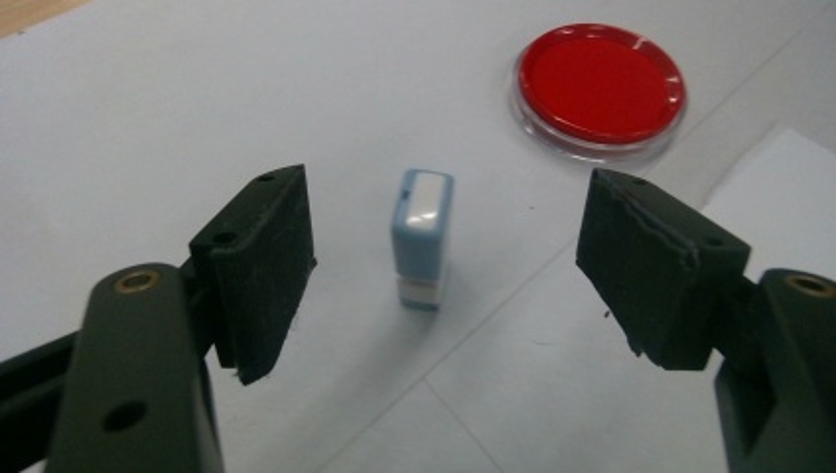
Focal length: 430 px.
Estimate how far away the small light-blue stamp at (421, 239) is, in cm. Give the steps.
True size: about 1.4 cm
Endpoints: (391, 236), (444, 242)
Apparent size = sqrt((444 - 391)^2 + (242 - 236)^2) = 53 px
Depth = focal length * true size / apparent size = 430 * 1.4 / 53 = 11.4 cm
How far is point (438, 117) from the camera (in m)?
0.207
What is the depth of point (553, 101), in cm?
19.3
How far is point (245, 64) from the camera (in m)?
0.227
